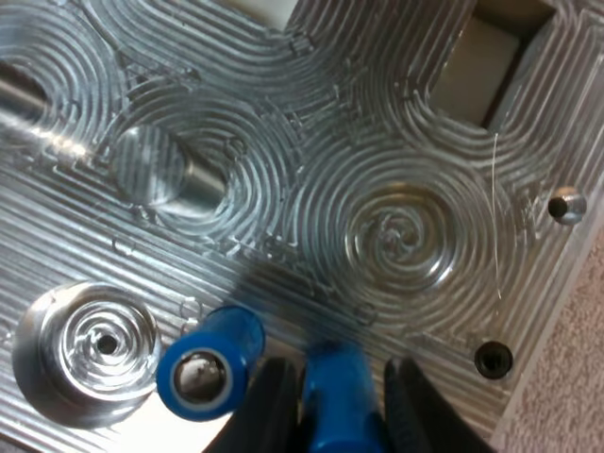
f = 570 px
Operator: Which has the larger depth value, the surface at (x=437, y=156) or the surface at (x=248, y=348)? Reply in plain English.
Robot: the surface at (x=437, y=156)
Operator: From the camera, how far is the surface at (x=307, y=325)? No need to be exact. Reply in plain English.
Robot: Its depth is about 160 mm.
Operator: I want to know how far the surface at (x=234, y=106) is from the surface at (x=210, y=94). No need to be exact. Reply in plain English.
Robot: ~7 mm
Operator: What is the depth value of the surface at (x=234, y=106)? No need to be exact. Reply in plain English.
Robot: Depth: 158 mm.
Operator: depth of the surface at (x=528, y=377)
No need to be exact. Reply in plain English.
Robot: It's about 159 mm away.
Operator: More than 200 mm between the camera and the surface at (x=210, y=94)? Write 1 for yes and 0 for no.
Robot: 0
